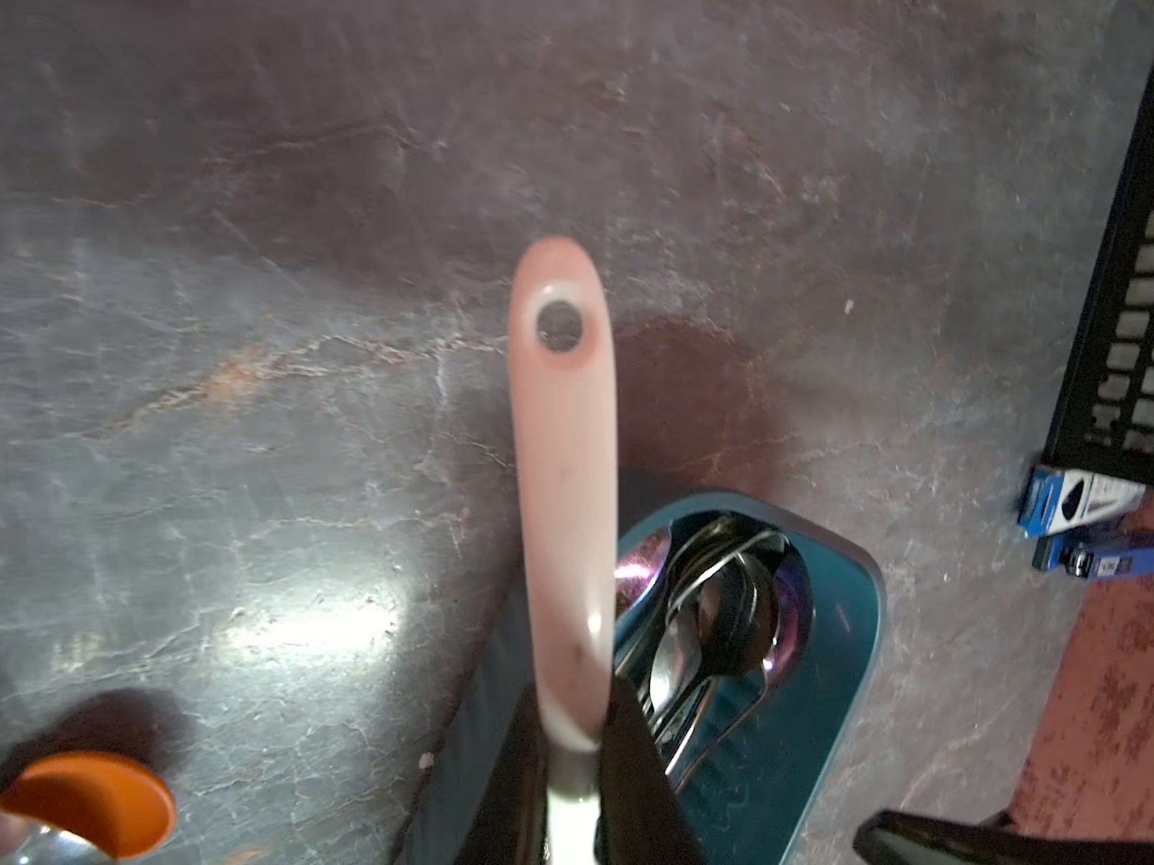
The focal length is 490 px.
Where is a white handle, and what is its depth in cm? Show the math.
Pixel: (560, 386)
Opposite edges: (554, 238), (585, 753)
Size in the image = √((585 − 554)² + (753 − 238)²) = 516 px
True size ≈ 7.3 cm
Distance = focal length × true size / size in the image = 490 × 7.3 / 516 = 6.9 cm
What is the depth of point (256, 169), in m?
0.139
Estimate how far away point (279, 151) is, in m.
0.141
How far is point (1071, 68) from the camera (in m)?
0.288
